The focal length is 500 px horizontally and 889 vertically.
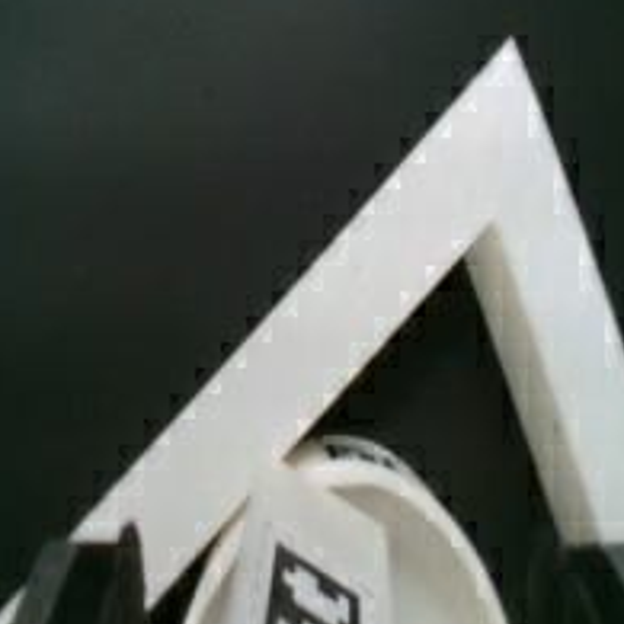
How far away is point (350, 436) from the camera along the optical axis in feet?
0.543

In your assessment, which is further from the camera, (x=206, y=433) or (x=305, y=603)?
(x=206, y=433)

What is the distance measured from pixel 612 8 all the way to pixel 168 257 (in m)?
0.154

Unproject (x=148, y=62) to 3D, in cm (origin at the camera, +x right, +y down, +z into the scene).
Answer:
(-5.2, -4.5, 16.1)

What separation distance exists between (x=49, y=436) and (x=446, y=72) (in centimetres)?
14.4

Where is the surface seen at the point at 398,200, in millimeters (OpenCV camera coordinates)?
(23, -17, 137)

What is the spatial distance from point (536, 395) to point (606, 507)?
0.024 meters

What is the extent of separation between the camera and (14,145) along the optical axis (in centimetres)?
15.9

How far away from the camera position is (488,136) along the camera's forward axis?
13.8 centimetres

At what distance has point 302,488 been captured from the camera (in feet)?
0.420

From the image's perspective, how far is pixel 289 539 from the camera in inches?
4.50

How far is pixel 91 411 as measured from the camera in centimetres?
16.1

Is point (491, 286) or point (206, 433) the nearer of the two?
point (206, 433)

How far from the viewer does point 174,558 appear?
0.437 feet

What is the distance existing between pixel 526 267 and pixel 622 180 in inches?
2.32

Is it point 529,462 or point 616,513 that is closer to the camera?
point 616,513

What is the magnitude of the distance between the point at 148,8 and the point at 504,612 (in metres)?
0.160

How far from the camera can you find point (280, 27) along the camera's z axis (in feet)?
0.536

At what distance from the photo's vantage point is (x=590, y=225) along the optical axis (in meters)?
0.171

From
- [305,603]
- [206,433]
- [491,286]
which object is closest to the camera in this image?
[305,603]

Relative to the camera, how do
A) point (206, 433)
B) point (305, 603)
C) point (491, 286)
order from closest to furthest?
point (305, 603)
point (206, 433)
point (491, 286)

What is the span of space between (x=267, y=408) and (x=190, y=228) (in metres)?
0.049

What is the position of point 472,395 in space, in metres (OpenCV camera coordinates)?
(0.053, 0.015, 0.168)
